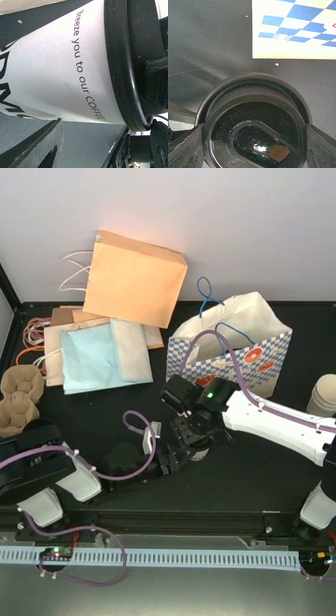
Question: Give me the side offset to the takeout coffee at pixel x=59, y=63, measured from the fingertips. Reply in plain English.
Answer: 2.2 centimetres to the left.

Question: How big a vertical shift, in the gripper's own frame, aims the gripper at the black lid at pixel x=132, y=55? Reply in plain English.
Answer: Approximately 5.2 centimetres up.

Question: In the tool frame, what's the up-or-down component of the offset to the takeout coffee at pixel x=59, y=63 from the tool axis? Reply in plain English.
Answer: Should be 4.6 centimetres up.

